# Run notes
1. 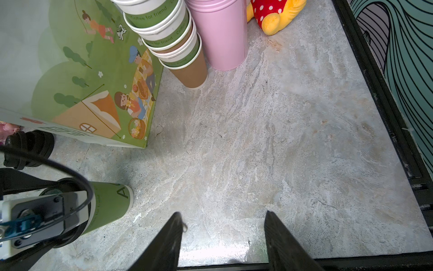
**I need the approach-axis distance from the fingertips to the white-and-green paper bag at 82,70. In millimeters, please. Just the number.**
169

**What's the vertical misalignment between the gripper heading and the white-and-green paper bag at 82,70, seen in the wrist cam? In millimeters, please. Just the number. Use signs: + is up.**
65

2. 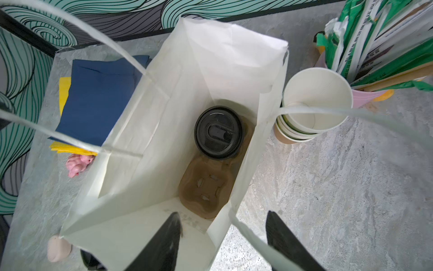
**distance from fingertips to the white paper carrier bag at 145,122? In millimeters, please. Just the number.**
123

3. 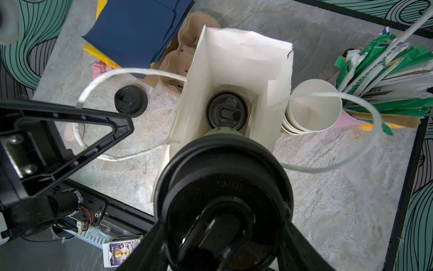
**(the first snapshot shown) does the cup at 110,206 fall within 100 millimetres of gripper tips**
No.

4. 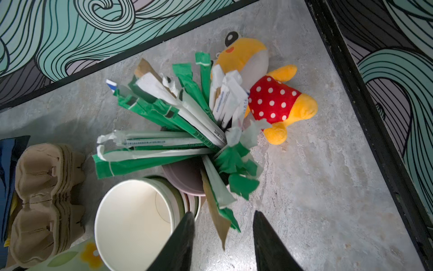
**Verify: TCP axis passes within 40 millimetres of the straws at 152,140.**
No.

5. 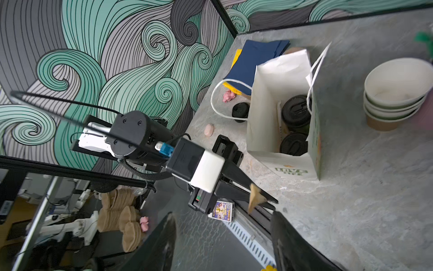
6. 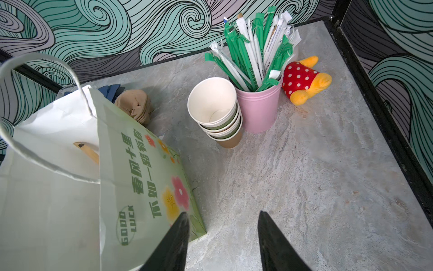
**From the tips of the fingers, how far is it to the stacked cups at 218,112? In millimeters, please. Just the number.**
265

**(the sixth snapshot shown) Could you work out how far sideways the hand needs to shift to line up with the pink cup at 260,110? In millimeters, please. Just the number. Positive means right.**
80

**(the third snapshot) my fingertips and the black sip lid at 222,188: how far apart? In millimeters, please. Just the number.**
31

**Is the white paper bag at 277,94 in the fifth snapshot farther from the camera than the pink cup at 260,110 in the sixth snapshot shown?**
Yes.

